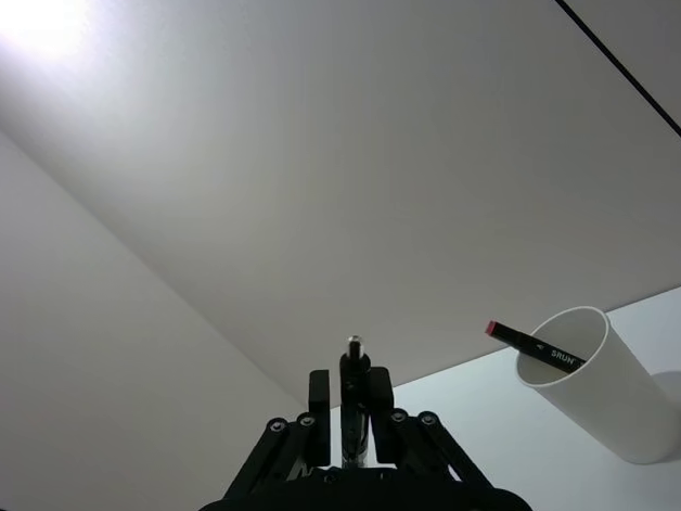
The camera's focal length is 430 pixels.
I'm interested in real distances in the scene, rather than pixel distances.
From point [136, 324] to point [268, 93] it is 62.1cm.
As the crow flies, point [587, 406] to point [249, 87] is 52.4cm.
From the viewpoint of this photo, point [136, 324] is 92.4cm away.
